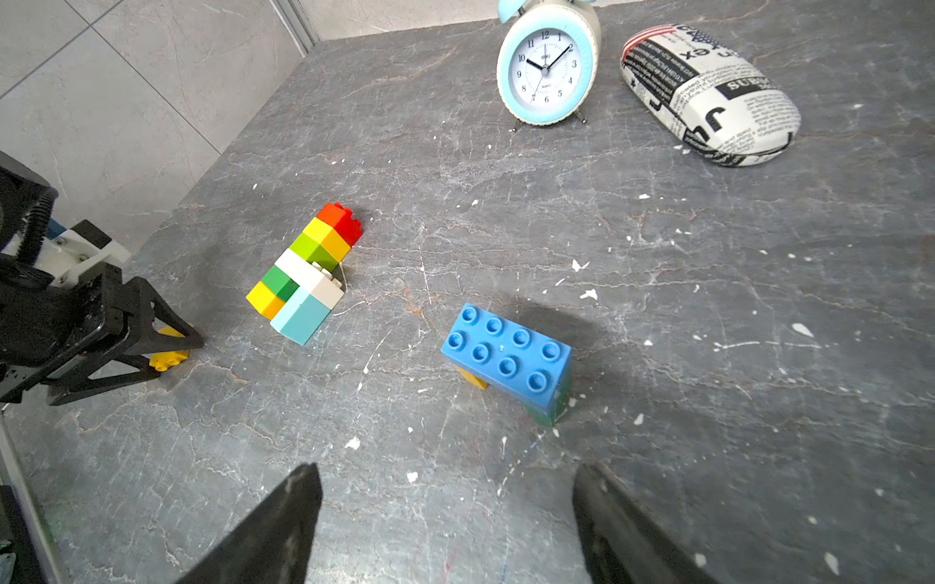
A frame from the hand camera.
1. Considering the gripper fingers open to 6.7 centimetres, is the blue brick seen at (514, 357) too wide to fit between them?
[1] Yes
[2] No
2
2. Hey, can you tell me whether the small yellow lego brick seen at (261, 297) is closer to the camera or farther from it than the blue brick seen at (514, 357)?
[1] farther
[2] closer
1
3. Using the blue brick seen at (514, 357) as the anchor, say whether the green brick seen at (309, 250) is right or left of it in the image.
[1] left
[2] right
1
